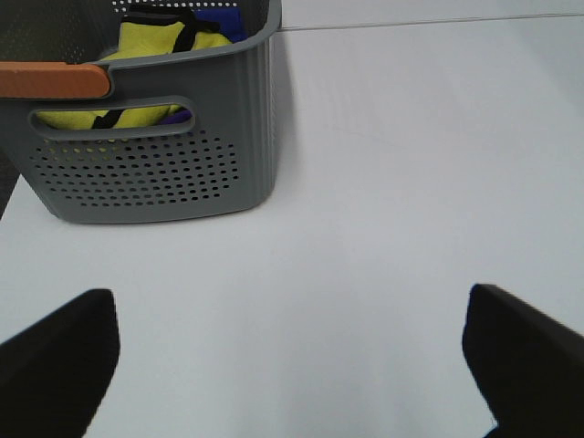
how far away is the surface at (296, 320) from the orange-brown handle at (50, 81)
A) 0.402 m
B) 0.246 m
B) 0.246 m
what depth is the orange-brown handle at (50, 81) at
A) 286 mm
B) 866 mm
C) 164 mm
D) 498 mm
A) 286 mm
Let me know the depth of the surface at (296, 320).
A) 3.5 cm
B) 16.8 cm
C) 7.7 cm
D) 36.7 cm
D) 36.7 cm
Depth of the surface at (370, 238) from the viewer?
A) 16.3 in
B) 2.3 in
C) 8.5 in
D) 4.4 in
A) 16.3 in
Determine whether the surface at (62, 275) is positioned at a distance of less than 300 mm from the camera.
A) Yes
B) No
B) No
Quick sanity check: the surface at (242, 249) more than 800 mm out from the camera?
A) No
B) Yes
A) No
